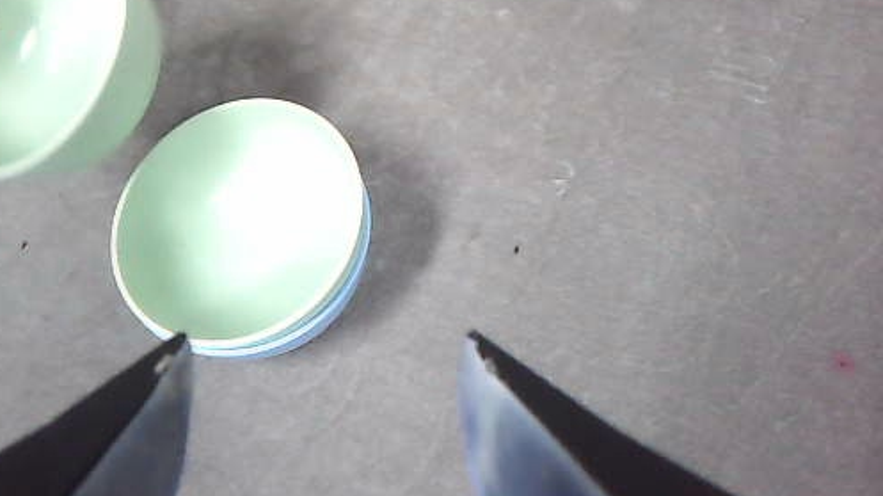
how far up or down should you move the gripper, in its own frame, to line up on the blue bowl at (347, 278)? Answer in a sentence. The TCP, moving up or down in the gripper's own frame to center on the blue bowl at (347, 278), needs to go 10.7 cm down.
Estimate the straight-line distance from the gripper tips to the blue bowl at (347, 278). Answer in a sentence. From the end effector fingertips to the blue bowl it is 26.2 cm.
